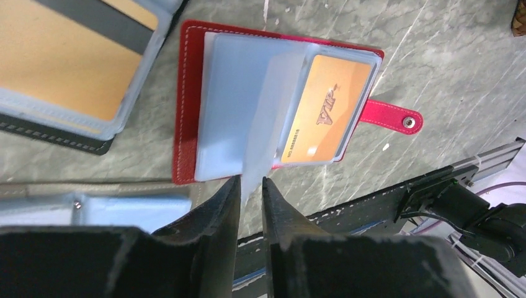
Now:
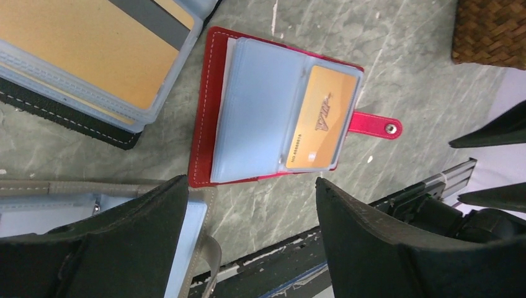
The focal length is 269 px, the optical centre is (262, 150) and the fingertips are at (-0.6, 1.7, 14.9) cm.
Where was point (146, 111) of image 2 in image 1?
[111, 122]
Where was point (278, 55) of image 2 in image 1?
[268, 48]
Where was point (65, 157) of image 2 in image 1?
[39, 162]
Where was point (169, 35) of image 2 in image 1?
[129, 39]
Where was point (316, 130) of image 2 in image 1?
[318, 124]
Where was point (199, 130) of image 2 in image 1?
[179, 130]
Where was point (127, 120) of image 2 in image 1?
[93, 130]
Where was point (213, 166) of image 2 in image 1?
[196, 165]
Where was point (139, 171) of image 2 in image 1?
[119, 171]
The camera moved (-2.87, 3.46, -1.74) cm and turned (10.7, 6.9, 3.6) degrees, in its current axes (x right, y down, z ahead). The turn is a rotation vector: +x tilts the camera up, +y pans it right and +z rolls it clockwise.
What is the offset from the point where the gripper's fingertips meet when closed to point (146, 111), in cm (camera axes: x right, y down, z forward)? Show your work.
Match in image 1: (111, 122)
Lens distortion: small
Corrected for the turn = (111, 122) rotated by (-10.7, -6.9, -3.6) degrees = (65, 184)
Parallax in x = 65 - 146 = -81 px
Pixels from centre = 65 - 262 = -197 px
Depth = (focal length * move right - pixels from centre * move ahead) / parallax = (269 * (-2.87) - (-197) * (-1.74)) / (-81) = (-772.03 - 342.78) / (-81) = -1114.81 / (-81) = 13.8 cm
Right of the camera = (x - centre x) * depth / focal length = (146 - 262) * 13.8 / 269 = -6.0 cm
Down from the camera = (y - centre y) * depth / focal length = (111 - 150) * 13.8 / 269 = -2.0 cm
From the fingertips = (right, down, depth) - fingertips = (-6.0, -2.0, 13.8) - (-0.6, 1.7, 14.9) = (-5.4, -3.7, -1.1) cm
Would the fingertips close on that exact spot? no
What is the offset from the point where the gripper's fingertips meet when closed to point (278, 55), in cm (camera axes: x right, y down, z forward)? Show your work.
Match in image 1: (268, 48)
Lens distortion: small
Corrected for the turn = (268, 48) rotated by (-10.7, -6.9, -3.6) degrees = (231, 103)
Parallax in y = 103 - 55 = 48 px
Pixels from centre = 103 - 150 = -47 px
Depth = (focal length * move down - pixels from centre * move ahead) / parallax = (269 * 3.46 - (-47) * (-1.74)) / 48 = (930.74 - 81.78) / 48 = 848.96 / 48 = 17.7 cm
Right of the camera = (x - centre x) * depth / focal length = (278 - 262) * 17.7 / 269 = 1.1 cm
Down from the camera = (y - centre y) * depth / focal length = (55 - 150) * 17.7 / 269 = -6.3 cm
From the fingertips = (right, down, depth) - fingertips = (1.1, -6.3, 17.7) - (-0.6, 1.7, 14.9) = (1.7, -8.0, 2.8) cm
Would the fingertips close on that exact spot? no
